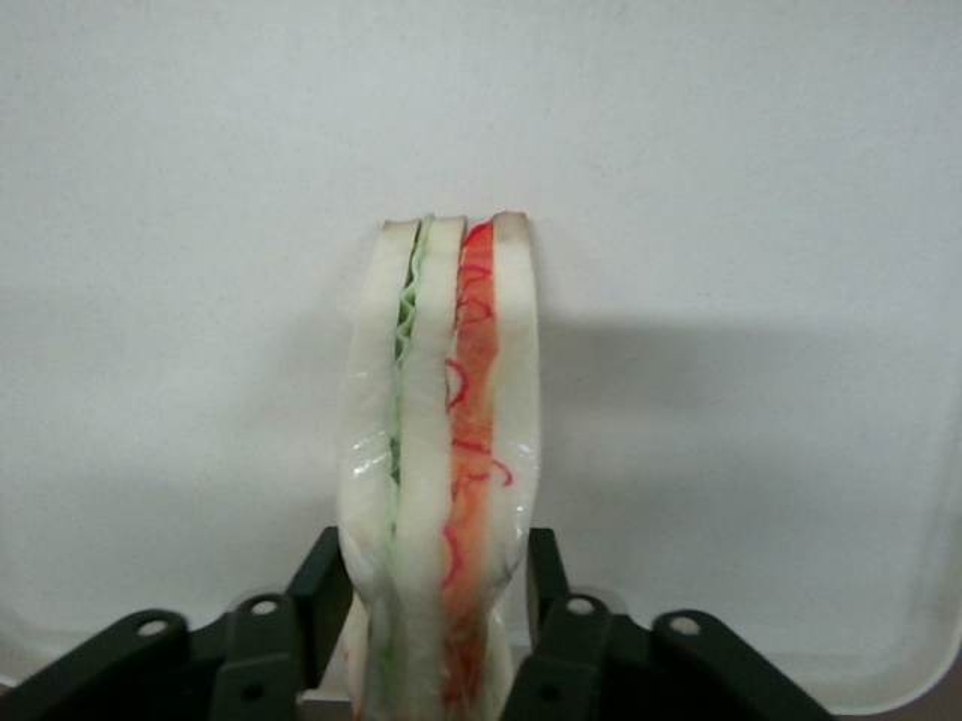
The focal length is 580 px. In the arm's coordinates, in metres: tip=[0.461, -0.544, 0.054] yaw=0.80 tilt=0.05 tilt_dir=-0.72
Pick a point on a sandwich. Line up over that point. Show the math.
Sandwich: pixel (439, 436)
Where the gripper would land: (441, 554)
Gap right in the image ≈ 0.002 m
Gap up in the image ≈ 0.042 m
Image right, in the arm's axes = (cos(yaw), sin(yaw)) = (cos(0.80), sin(0.80)) = (0.697, 0.717)
Image up, in the arm's axes = (-sin(yaw), cos(yaw)) = (-0.717, 0.697)
Move = gap right · image right + gap up · image up = 0.002 · (0.697, 0.717) + 0.042 · (-0.717, 0.697) = (-0.029, 0.031) m
New position = tip + move = (0.461, -0.544) + (-0.029, 0.031) = (0.432, -0.513) m
Length of the move = √((-0.029)² + 0.031²) = 0.042 m
Lined up to begin with (within 0.02 m)? 0.042 ≥ 0.02, so no
